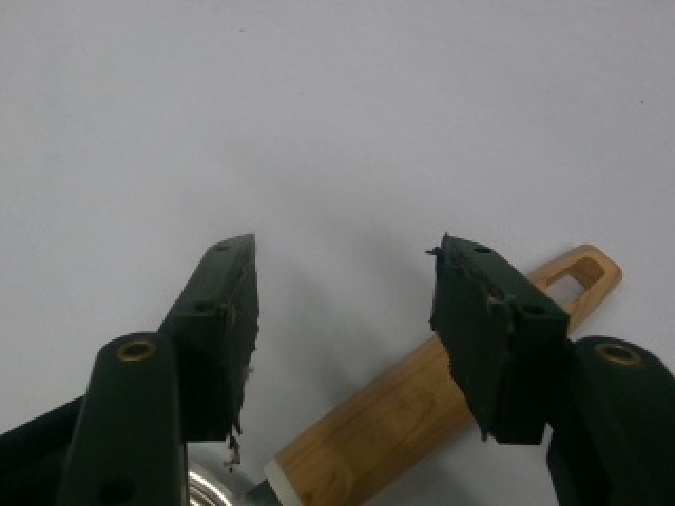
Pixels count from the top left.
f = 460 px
the wooden-handled utensil @ (425, 401)-the surface at (281, 262) closer to camera: The wooden-handled utensil @ (425, 401).
Euclidean the surface at (526, 372)–the wooden-handled utensil @ (425, 401): 50 mm.
distance camera to the surface at (203, 473): 126 mm.
the surface at (659, 53) range from camera: 211 mm.
the surface at (526, 372) z distance from camera: 73 mm.
